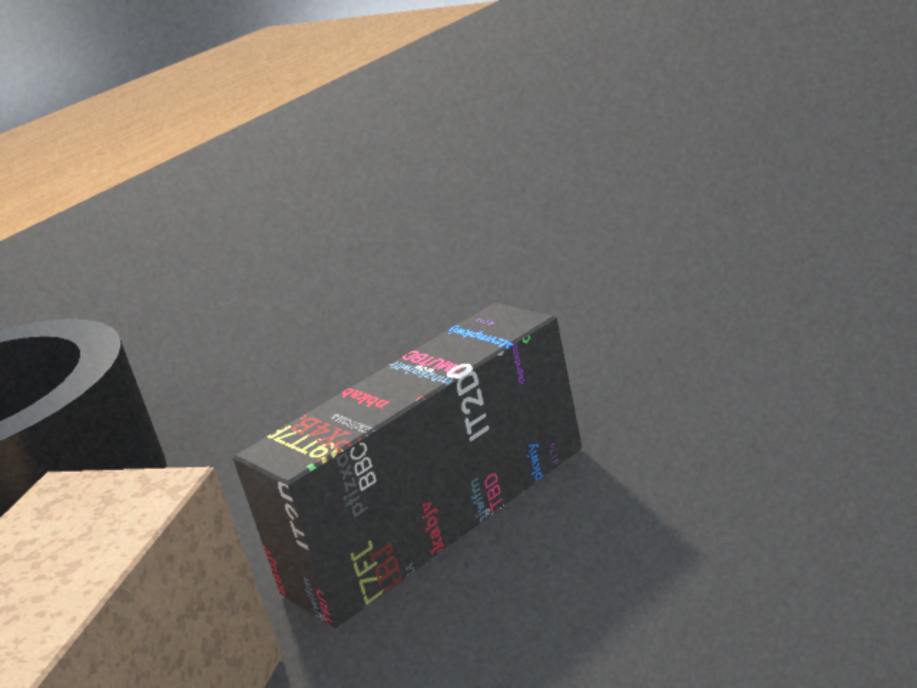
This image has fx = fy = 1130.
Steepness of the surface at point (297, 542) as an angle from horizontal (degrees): 90
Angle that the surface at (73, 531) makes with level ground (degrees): 0
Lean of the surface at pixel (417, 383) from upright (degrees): 90
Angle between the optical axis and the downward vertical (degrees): 65
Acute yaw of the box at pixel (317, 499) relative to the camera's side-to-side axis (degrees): 43
